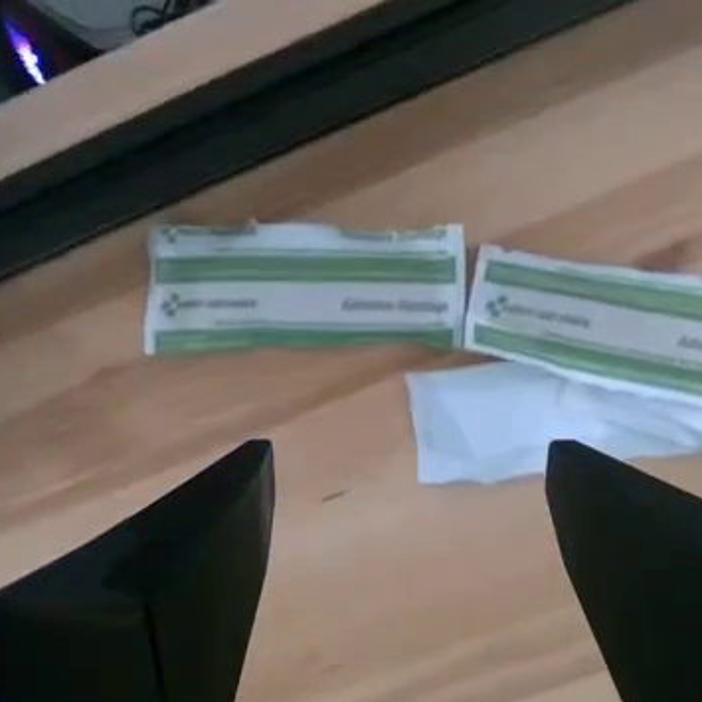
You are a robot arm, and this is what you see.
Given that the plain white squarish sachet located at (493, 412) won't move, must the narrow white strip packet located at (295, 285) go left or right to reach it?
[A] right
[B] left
A
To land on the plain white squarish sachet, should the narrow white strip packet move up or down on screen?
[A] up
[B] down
B
